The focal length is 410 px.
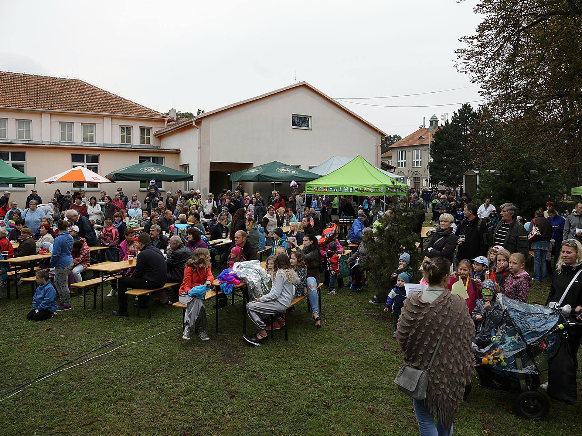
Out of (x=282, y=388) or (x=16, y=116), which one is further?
(x=16, y=116)

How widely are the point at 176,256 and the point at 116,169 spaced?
19.2 m

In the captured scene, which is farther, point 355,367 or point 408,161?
point 408,161

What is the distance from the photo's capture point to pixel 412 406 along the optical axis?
14.8ft

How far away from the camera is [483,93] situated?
12.2 meters

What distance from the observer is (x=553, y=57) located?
989 centimetres

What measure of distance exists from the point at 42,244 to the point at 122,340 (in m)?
4.67

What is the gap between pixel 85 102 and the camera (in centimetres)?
2829

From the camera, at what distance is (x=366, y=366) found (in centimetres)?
549

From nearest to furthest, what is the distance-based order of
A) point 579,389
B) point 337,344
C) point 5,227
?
point 579,389 → point 337,344 → point 5,227

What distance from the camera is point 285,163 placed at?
80.7ft

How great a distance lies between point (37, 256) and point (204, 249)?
4.74 meters

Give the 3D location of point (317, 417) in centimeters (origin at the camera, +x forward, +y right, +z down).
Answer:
(432, 28, 209)

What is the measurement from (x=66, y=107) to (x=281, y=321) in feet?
87.2

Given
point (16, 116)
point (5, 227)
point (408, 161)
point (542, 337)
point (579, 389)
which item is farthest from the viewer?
point (408, 161)

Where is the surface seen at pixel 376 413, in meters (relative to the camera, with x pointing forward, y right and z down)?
(4.38, 0.91, 2.08)

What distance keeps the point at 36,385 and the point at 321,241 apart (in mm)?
5890

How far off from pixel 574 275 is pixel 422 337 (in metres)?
2.42

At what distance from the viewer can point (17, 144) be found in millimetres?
22477

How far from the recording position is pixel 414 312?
302 cm

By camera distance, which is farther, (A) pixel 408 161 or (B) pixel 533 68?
(A) pixel 408 161

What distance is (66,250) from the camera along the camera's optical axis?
7988 millimetres

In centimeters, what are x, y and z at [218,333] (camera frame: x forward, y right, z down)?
(672, -117, 187)
